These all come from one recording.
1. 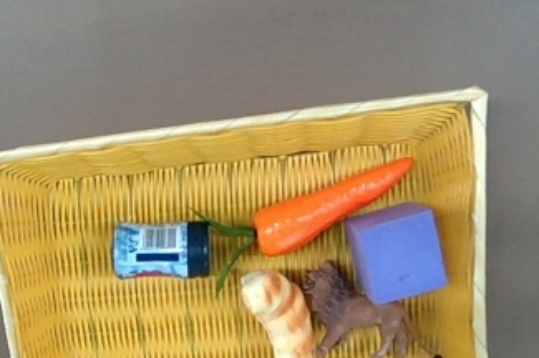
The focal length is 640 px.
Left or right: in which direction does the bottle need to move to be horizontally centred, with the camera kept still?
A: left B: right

B

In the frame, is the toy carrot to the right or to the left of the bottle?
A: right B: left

A

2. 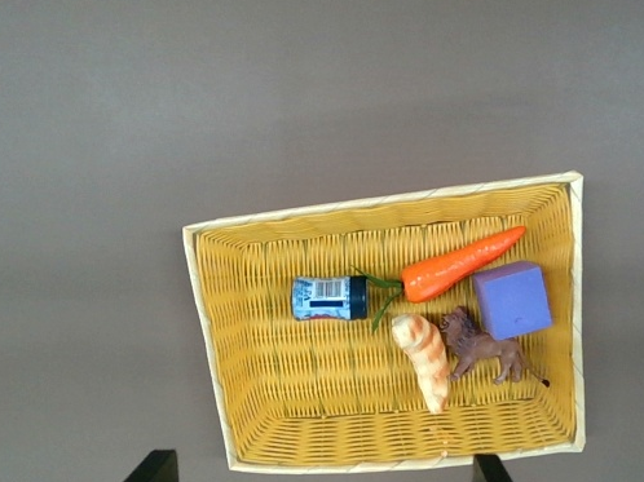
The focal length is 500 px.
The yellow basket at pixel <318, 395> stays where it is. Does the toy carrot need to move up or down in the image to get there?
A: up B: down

B

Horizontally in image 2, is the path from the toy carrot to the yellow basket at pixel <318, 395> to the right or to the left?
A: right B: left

B

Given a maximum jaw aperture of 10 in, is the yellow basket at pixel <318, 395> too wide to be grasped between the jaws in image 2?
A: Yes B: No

A

